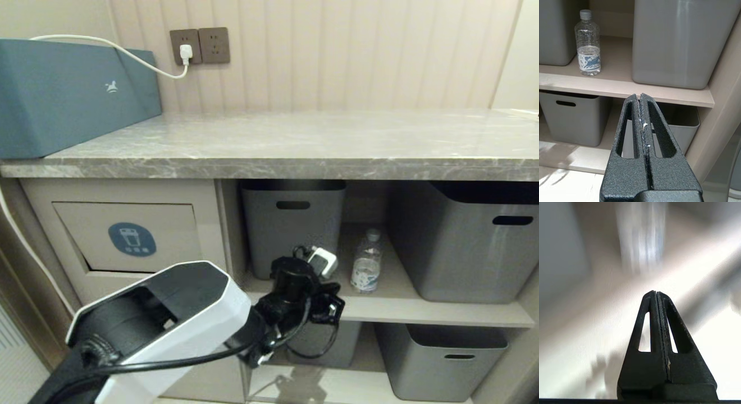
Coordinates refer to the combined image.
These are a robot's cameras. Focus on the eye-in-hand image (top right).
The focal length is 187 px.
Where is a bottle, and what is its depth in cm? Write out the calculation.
Pixel: (588, 44)
Opposite edges: (576, 43), (599, 42)
Span in the image = √((599 − 576)² + (43 − 42)²) = 23 px
Actual span ≈ 6.9 cm
Distance from the camera = focal length × actual span ÷ span in the image = 187 × 6.9 ÷ 23 = 56.1 cm
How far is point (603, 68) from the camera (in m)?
0.64
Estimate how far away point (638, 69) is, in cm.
54.9
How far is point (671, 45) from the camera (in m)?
0.48
